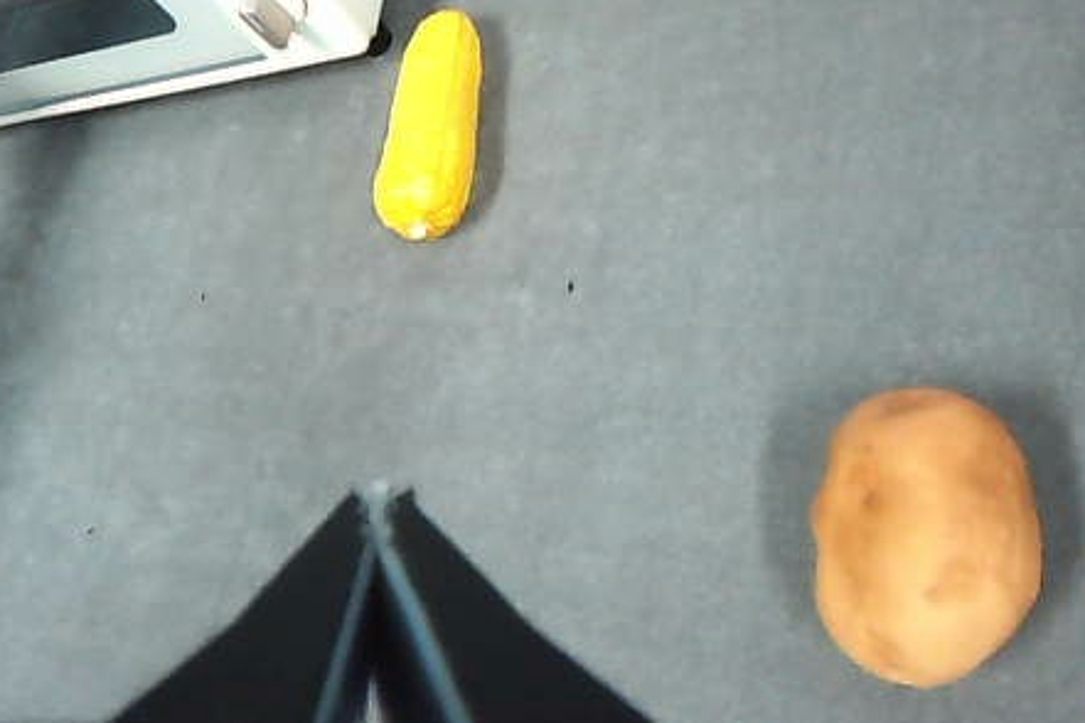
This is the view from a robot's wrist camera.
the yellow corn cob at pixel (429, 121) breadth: 4.3 cm.
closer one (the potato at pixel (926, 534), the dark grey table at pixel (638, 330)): The potato.
